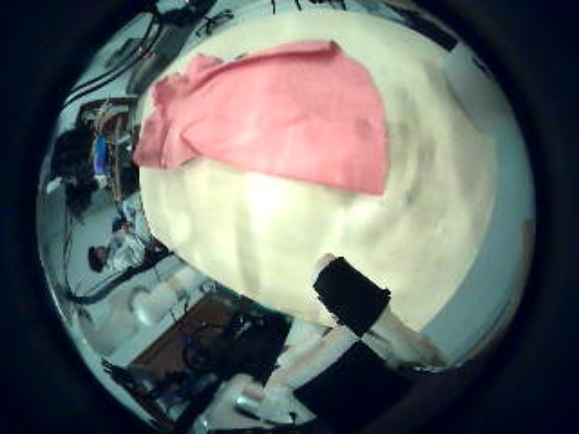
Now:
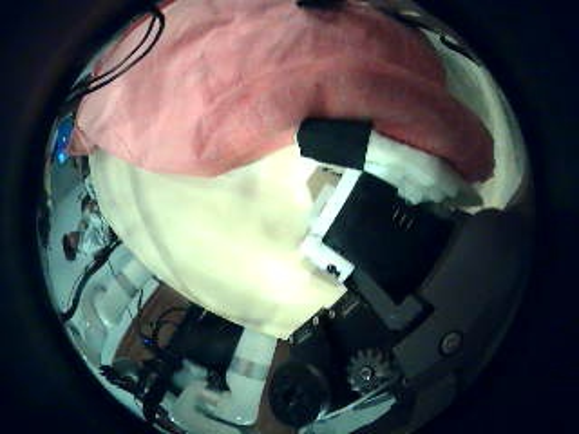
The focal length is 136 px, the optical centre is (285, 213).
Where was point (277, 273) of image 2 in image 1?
[336, 226]
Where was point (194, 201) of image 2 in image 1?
[297, 191]
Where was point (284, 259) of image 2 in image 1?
[340, 214]
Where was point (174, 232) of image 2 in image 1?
[273, 214]
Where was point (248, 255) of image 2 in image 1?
[322, 217]
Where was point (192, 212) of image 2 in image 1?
[294, 197]
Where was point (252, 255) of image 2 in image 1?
[324, 216]
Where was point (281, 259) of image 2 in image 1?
[338, 215]
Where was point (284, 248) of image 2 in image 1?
[340, 207]
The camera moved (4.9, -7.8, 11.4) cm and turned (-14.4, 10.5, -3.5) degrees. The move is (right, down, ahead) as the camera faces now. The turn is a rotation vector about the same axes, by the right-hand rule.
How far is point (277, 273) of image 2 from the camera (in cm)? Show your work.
Match in image 1: (336, 226)
Lens distortion: small
Without the rotation = (336, 226) rotated by (14.4, -10.5, 3.5) degrees = (309, 194)
Parallax in y = 194 - 273 = -79 px
Pixels from centre = 194 - 213 = -19 px
Depth = (focal length * move down - pixels from centre * move ahead) / parallax = (136 * (-7.8) - (-19) * 11.4) / (-79) = (-1060.8 - (-216.6)) / (-79) = -844.2 / (-79) = 10.7 cm
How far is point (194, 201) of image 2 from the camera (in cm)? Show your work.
Match in image 1: (297, 191)
Lens distortion: too large to triangulate
Estimated depth: about 8.6 cm
